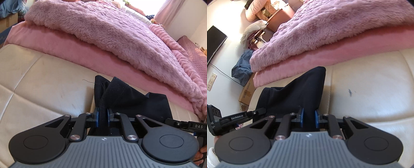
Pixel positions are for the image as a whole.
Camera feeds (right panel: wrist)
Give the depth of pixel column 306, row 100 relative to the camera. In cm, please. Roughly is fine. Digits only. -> 15
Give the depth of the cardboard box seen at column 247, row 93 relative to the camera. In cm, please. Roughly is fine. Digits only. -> 111
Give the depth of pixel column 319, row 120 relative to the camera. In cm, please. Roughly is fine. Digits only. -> 10
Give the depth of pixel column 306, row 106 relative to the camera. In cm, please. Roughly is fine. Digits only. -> 15
